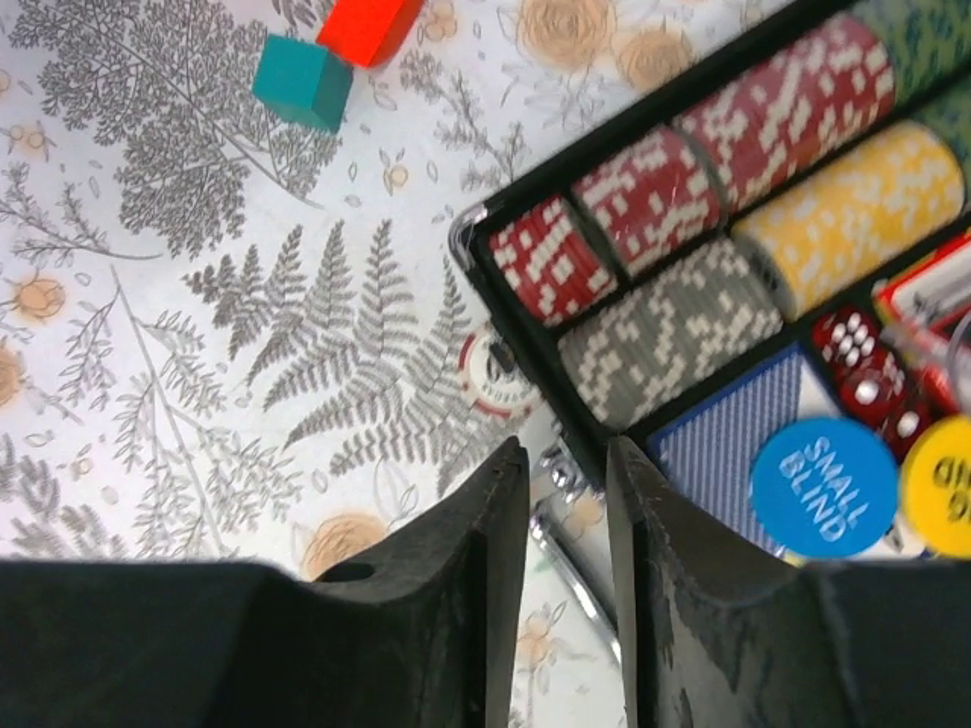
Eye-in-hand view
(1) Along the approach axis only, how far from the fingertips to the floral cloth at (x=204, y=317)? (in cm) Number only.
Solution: 11
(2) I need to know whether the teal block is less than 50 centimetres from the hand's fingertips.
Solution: yes
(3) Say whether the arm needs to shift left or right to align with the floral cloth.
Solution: left
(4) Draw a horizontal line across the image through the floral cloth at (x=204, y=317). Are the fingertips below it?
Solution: yes
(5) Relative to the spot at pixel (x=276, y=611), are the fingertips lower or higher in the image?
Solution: higher
